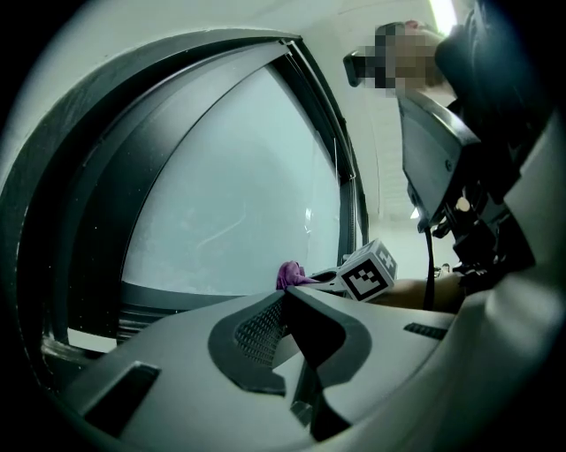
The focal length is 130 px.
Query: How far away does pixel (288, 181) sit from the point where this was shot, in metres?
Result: 0.346 metres
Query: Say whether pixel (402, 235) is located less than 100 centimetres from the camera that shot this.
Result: no
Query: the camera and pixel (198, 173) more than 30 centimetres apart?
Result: no
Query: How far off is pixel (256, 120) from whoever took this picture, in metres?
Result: 0.253 metres
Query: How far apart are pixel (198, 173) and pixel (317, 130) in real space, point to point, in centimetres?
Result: 63.7 centimetres
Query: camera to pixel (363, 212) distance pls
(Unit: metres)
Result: 2.489 metres
